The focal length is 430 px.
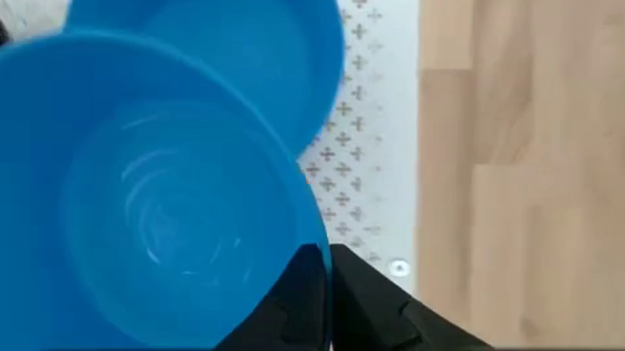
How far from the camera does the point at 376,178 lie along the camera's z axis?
23.3cm

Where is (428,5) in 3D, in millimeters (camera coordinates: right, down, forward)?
(96, -141, 367)

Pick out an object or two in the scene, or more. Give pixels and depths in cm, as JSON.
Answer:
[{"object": "resting blue bowls", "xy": [245, 17], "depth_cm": 21.4}, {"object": "carried blue bowl", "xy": [126, 228], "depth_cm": 14.5}]

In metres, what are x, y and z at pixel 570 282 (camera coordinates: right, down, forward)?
(0.219, 0.092, 0.373)

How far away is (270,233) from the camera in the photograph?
136mm

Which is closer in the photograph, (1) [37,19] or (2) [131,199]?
(2) [131,199]

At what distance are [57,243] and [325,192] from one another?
0.132 meters

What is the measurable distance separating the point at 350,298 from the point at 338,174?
6.18 inches

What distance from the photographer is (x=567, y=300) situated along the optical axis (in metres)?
0.373

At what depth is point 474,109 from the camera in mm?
369

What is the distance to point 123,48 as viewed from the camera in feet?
0.334

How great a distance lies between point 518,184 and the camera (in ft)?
1.215

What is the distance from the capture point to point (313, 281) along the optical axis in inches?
3.23

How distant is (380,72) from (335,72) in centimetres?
4.0

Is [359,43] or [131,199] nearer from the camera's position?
[131,199]

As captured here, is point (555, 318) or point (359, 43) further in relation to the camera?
point (555, 318)

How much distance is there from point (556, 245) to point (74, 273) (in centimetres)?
37.0

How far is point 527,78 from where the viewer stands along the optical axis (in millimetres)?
370
